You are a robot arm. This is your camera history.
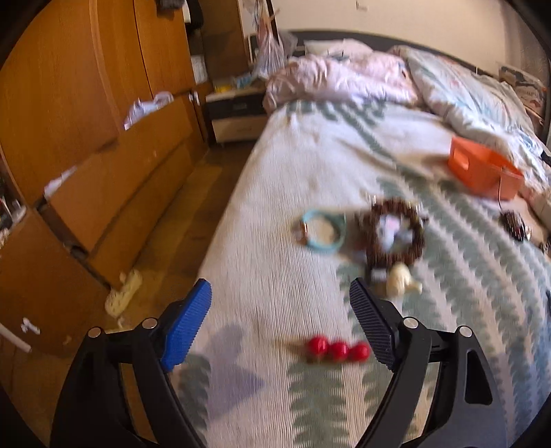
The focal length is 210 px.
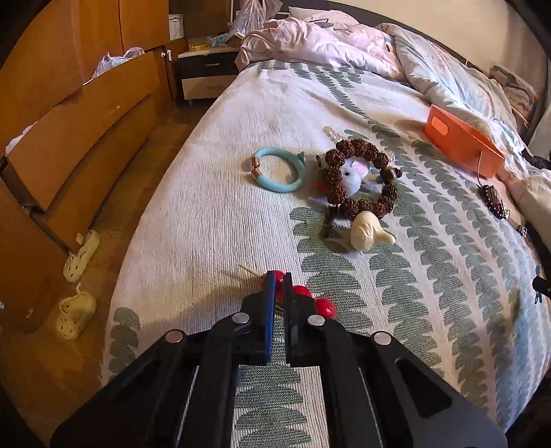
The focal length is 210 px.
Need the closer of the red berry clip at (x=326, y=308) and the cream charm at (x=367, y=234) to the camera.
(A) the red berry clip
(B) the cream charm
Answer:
(A) the red berry clip
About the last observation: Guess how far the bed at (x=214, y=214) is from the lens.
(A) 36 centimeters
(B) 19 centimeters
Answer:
(B) 19 centimeters
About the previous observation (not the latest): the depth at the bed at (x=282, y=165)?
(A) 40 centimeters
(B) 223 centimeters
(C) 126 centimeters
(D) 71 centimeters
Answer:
(A) 40 centimeters
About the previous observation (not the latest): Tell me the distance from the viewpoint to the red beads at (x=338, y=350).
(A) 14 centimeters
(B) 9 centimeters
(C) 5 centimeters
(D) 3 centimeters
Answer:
(A) 14 centimeters
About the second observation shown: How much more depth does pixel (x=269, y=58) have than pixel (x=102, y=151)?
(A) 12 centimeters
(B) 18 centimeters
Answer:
(A) 12 centimeters
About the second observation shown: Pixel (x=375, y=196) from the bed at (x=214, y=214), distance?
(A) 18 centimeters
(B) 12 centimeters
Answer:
(A) 18 centimeters
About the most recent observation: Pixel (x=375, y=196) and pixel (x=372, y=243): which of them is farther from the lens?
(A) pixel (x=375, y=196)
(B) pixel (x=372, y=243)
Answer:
(A) pixel (x=375, y=196)
